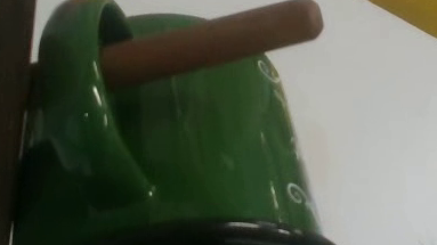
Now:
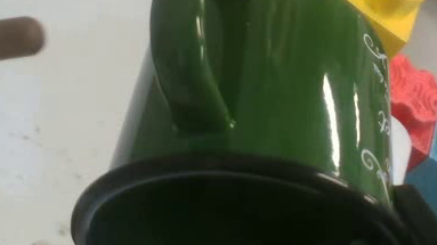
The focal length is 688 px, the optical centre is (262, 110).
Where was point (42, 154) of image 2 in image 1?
hidden
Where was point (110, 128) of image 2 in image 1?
hidden
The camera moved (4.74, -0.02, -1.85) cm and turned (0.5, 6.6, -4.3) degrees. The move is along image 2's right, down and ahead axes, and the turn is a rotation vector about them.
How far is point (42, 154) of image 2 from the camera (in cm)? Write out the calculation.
Match in image 1: hidden, so can't triangulate
Depth ~ 48.4 cm
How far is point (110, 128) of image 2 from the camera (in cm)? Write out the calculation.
Match in image 1: hidden, so can't triangulate
Depth ~ 52.2 cm
